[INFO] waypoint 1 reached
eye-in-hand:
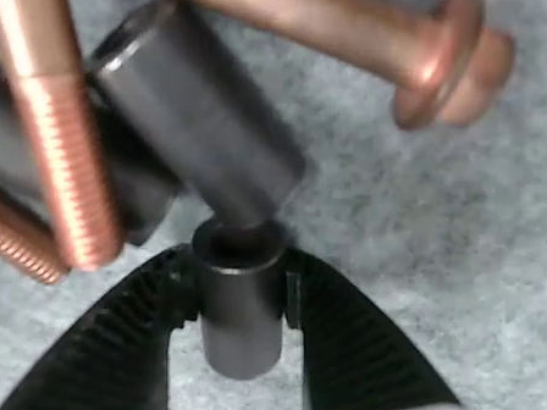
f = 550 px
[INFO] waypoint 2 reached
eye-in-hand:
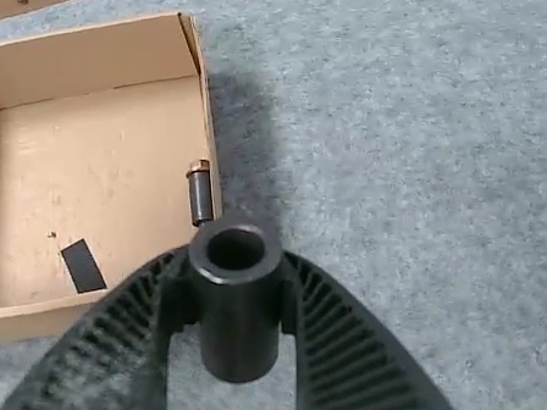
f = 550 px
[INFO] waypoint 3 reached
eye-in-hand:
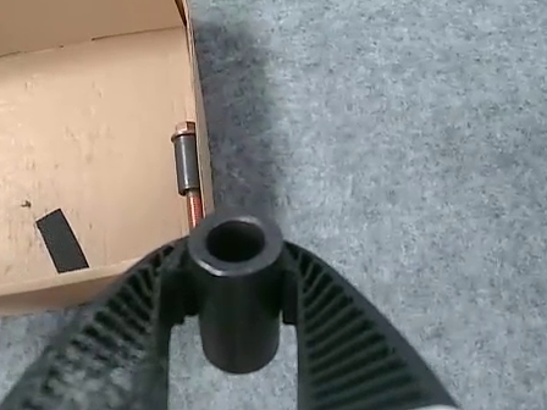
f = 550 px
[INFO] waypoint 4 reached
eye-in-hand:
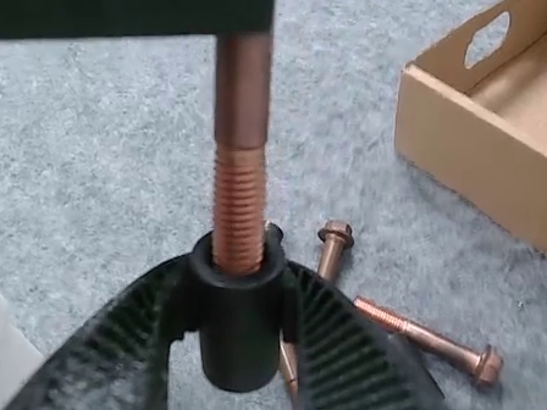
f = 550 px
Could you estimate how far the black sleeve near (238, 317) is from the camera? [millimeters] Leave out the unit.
121
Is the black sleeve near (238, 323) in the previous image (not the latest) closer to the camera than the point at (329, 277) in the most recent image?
yes
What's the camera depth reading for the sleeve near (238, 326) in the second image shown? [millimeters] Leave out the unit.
125
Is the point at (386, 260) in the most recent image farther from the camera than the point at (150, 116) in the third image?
no
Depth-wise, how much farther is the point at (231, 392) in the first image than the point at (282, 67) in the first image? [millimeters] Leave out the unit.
63
